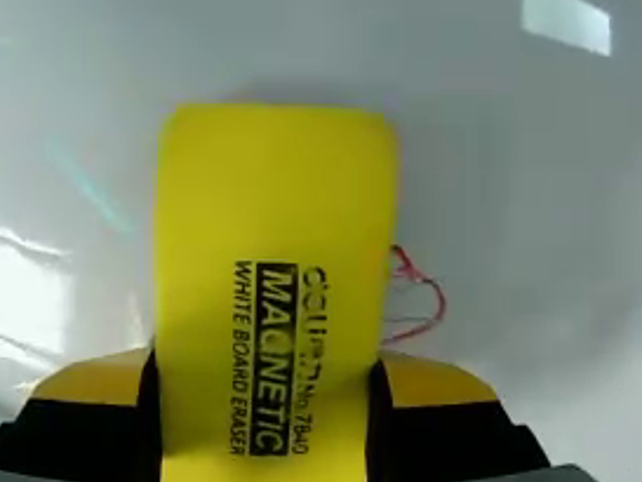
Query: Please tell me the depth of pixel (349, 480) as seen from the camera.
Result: approx. 10.3 centimeters
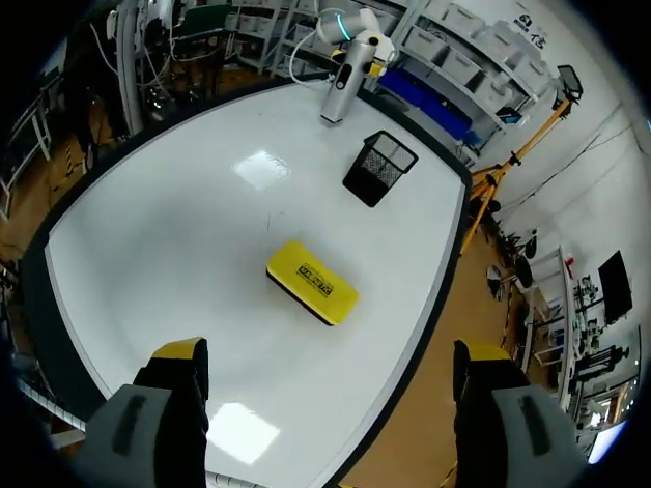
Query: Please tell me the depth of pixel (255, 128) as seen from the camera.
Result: approx. 37.3 centimeters
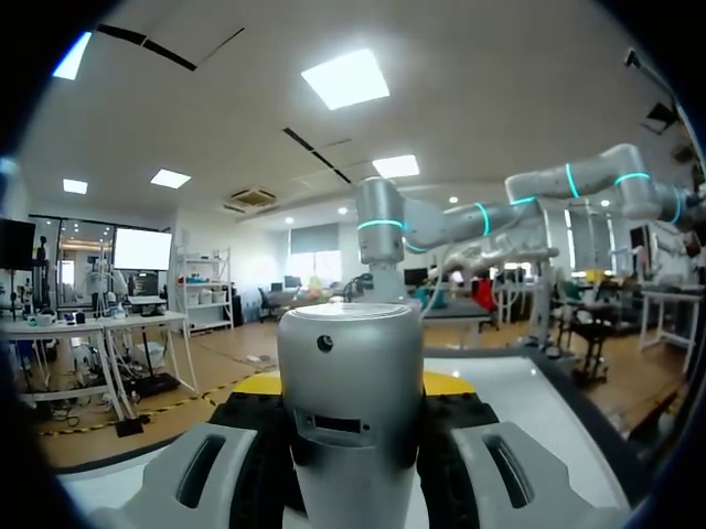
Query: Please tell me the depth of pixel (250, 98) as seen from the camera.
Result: approx. 152.3 centimeters
